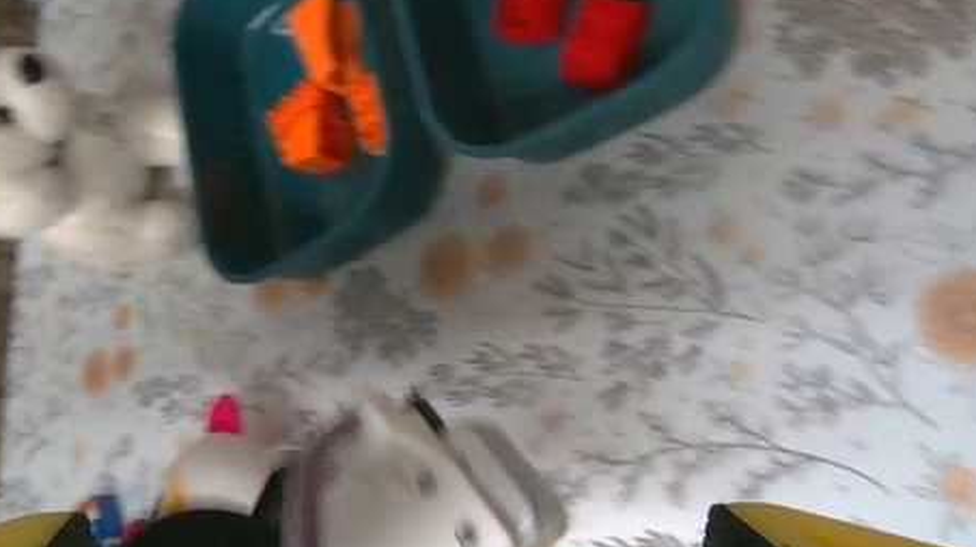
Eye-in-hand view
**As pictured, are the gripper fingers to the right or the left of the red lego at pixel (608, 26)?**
left

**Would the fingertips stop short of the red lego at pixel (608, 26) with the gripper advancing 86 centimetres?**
no

